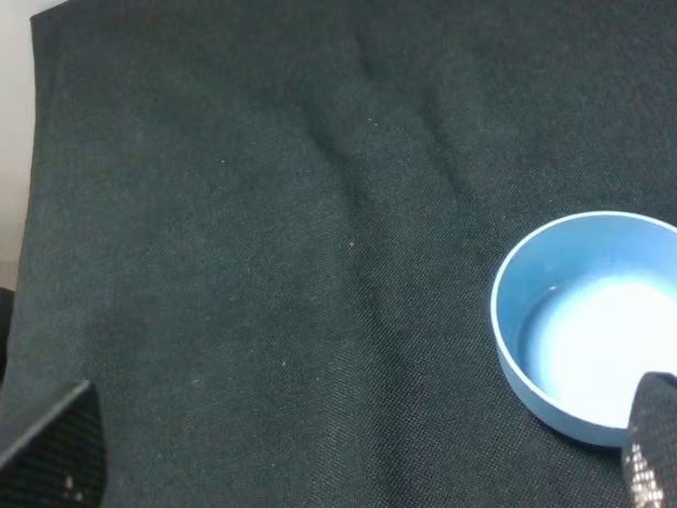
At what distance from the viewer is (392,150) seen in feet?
1.548

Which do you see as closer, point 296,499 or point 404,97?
point 296,499

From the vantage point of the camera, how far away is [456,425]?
0.363 m

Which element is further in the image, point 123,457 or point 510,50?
point 510,50

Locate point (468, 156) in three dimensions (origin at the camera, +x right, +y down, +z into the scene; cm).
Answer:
(8.9, -6.6, 45.8)

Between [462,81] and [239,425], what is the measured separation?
0.290m

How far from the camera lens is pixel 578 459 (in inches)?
13.52

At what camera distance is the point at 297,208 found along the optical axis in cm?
46.0

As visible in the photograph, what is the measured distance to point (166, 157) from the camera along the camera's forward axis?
51.0 centimetres

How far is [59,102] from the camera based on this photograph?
0.566 metres

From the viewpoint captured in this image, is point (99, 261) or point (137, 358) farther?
point (99, 261)

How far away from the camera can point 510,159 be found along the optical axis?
450 mm

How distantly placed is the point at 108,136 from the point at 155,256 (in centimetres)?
13.1

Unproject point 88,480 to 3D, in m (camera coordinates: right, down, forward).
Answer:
(-0.039, 0.035, 0.105)

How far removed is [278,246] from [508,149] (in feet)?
0.550

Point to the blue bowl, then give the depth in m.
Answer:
(584, 321), 0.374 m

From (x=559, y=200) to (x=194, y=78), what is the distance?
0.305m

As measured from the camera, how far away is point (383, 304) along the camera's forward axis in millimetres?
409
